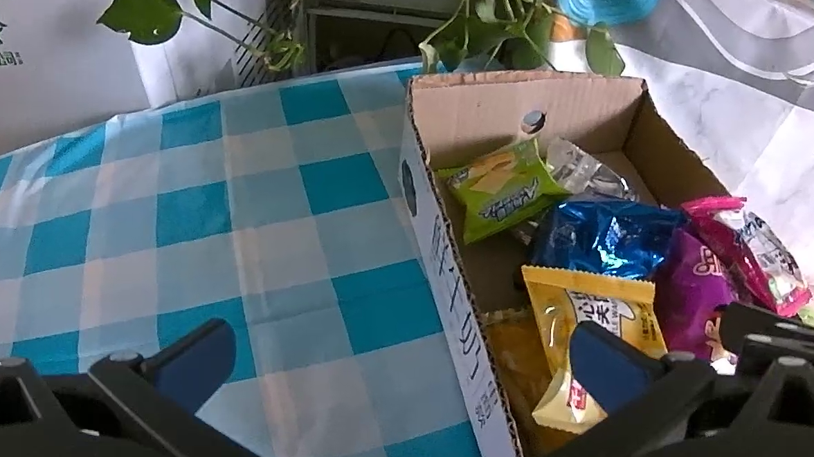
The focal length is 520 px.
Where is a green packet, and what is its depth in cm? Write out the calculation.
Pixel: (507, 185)
Opposite edges: (461, 204), (548, 170)
Size in pixels = sqrt((548 - 461)^2 + (204 - 170)^2) = 93 px
Physical size: about 5.6 cm
Distance from the camera = focal length * physical size / size in pixels = 520 * 5.6 / 93 = 31.3 cm
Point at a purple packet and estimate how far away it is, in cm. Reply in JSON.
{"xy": [695, 288], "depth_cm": 22.0}
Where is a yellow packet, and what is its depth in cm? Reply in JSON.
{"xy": [565, 298], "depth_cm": 20.6}
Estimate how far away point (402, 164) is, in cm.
34.0
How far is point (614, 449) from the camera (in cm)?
6.4
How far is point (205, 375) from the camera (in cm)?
11.5
